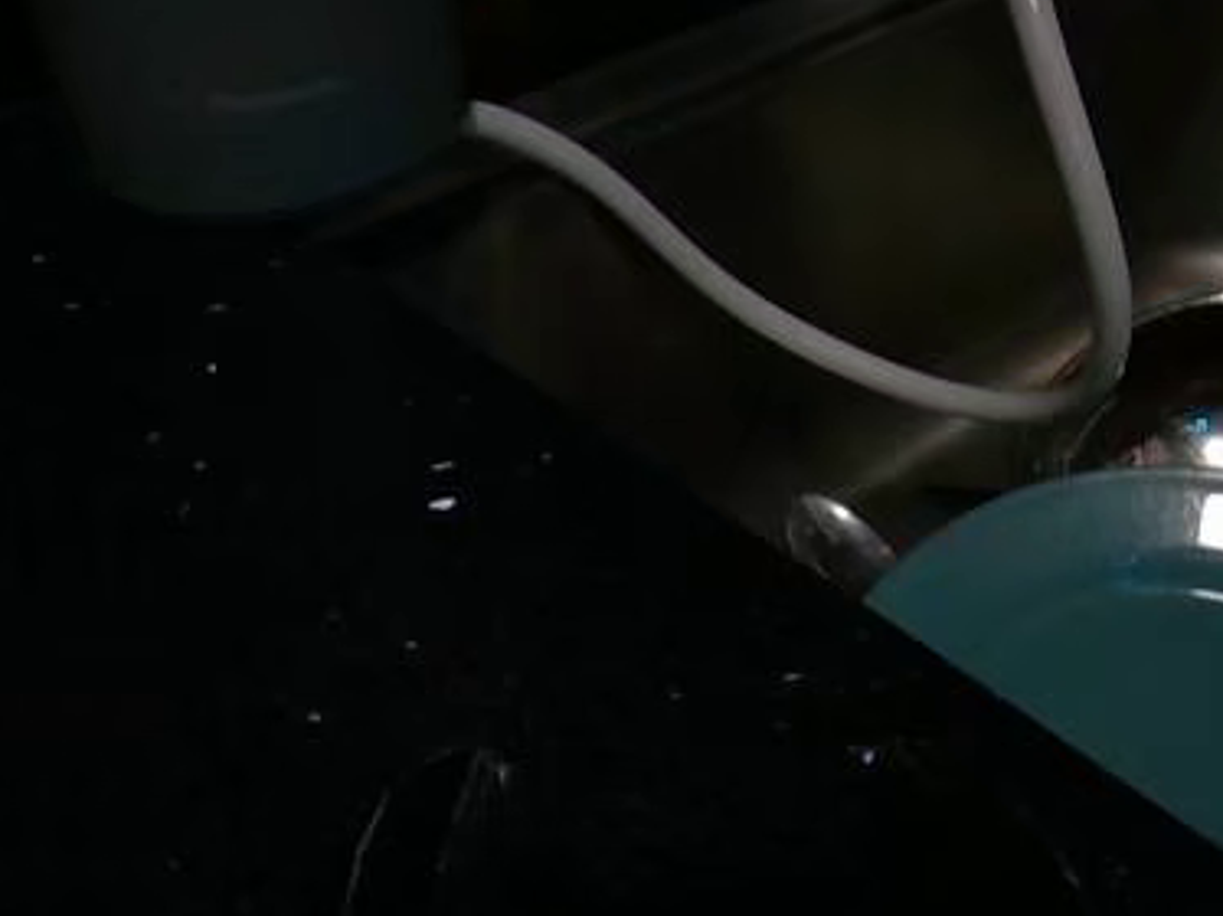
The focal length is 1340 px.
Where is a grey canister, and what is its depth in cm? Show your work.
Pixel: (243, 11)
Opposite edges: (44, 35), (452, 35)
Apparent size = 452 - 44 = 408 px
Physical size ≈ 11.0 cm
Depth = focal length * physical size / apparent size = 1340 * 11.0 / 408 = 36.1 cm
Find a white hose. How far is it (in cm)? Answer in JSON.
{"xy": [498, 125], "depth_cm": 41.7}
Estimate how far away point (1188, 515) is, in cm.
43.3
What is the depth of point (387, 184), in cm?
39.9
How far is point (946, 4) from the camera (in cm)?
51.4
